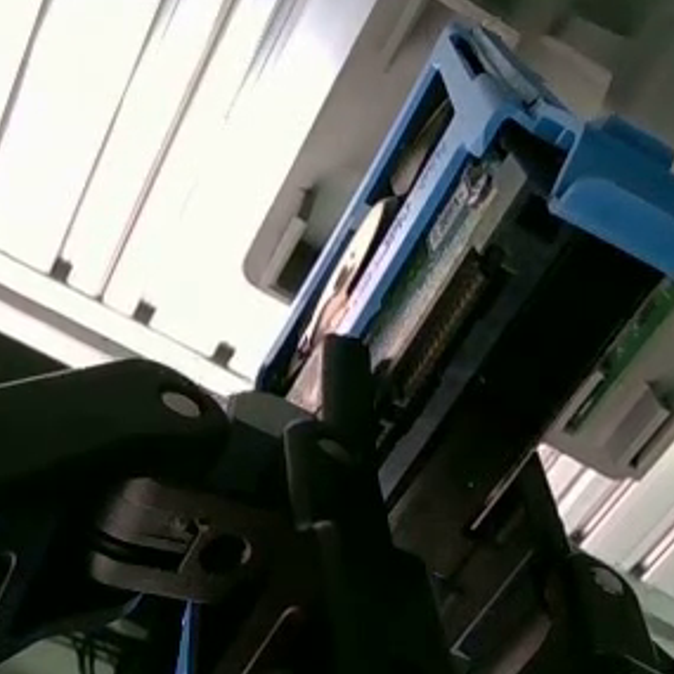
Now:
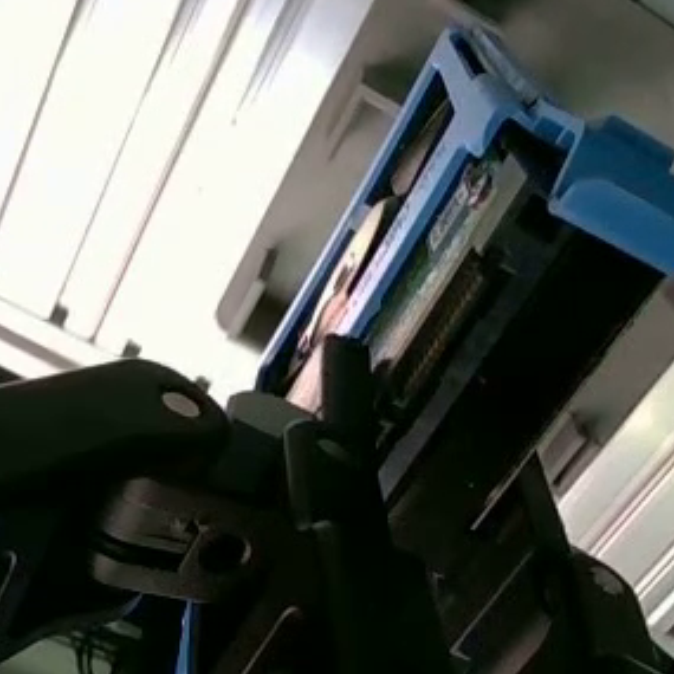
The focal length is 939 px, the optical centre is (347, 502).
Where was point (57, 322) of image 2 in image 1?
[60, 277]
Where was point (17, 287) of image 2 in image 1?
[12, 240]
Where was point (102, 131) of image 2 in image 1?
[112, 47]
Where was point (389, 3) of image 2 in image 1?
out of view
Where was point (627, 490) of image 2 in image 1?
out of view
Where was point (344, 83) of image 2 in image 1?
out of view
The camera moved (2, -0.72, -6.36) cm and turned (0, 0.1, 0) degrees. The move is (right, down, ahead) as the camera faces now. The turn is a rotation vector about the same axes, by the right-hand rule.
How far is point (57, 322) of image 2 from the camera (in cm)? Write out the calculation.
Same point in image 1: (60, 277)
Lens distortion: small
Without the rotation = (60, 277) rotated by (0, -0.1, 0) degrees = (58, 277)
Parallax in y = 277 − 322 = -45 px
Pixels from centre = 277 − 502 = -225 px
Depth = (focal length × move down − pixels from centre × move ahead) / parallax = (939 × (-0.72) − (-225) × (-6.36)) / (-45) = (-676.08 − 1431) / (-45) = -2107.08 / (-45) = 46.8 cm
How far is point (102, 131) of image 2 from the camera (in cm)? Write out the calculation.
Same point in image 1: (112, 47)
Lens distortion: small
Without the rotation = (112, 47) rotated by (0, -0.1, 0) degrees = (110, 47)
Parallax in y = 47 − 131 = -84 px
Pixels from centre = 47 − 502 = -455 px
Depth = (focal length × move down − pixels from centre × move ahead) / parallax = (939 × (-0.72) − (-455) × (-6.36)) / (-84) = (-676.08 − 2893.8) / (-84) = -3569.88 / (-84) = 42.5 cm
